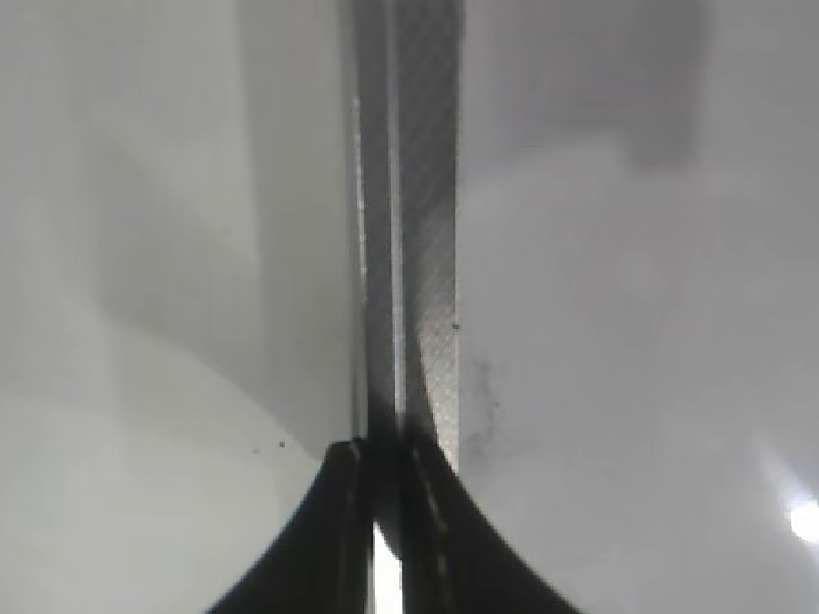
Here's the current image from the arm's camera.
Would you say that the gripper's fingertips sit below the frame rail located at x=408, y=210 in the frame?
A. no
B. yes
B
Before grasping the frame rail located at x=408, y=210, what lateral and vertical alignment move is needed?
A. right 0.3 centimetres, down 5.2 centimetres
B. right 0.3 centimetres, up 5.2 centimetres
B
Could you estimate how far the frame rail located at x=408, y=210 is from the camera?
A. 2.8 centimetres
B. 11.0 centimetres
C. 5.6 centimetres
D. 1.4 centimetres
B
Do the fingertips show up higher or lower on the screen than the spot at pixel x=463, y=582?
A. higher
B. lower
A
